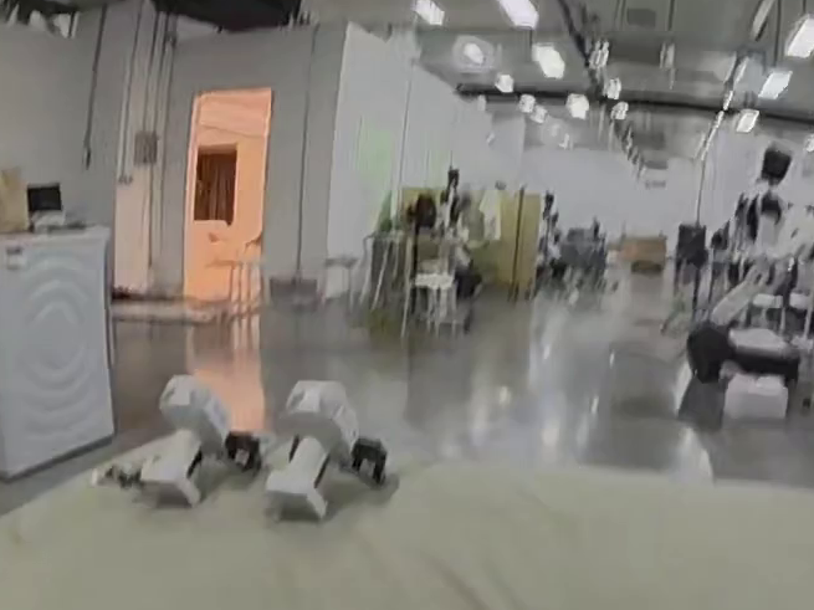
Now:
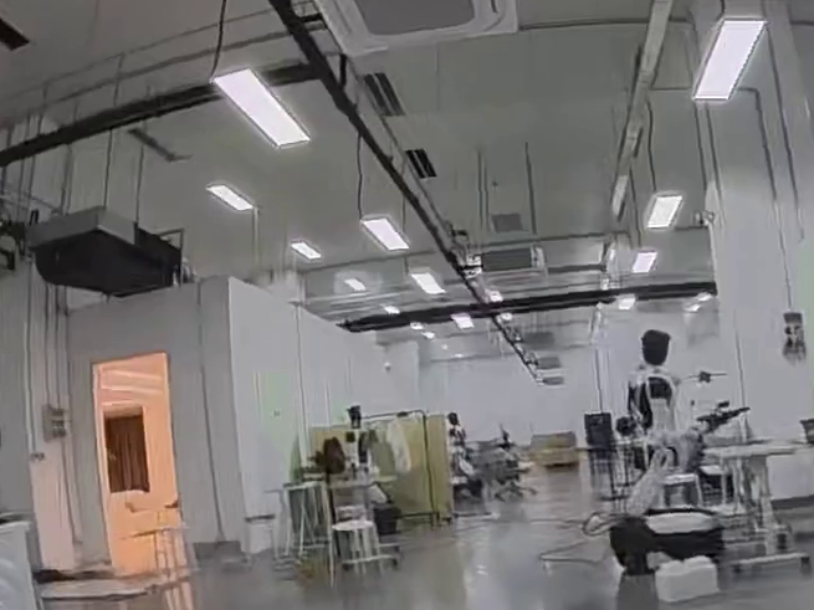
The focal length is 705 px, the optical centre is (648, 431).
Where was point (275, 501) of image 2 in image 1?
[358, 249]
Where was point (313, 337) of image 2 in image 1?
[424, 97]
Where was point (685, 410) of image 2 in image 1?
[788, 235]
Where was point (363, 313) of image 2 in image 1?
[477, 83]
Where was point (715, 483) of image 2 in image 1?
[800, 316]
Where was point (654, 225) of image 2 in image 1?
[793, 51]
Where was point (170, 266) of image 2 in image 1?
[289, 7]
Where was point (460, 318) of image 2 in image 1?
[575, 104]
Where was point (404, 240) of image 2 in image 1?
[533, 14]
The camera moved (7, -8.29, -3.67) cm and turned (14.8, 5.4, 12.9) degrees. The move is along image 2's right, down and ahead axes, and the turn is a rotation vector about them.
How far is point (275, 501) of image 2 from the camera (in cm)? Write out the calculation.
Match in image 1: (358, 249)
Lens distortion: too large to triangulate
Depth ≈ 677.9 cm
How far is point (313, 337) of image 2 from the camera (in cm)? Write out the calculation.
Match in image 1: (424, 97)
Lens distortion: too large to triangulate
Depth ≈ 752.8 cm
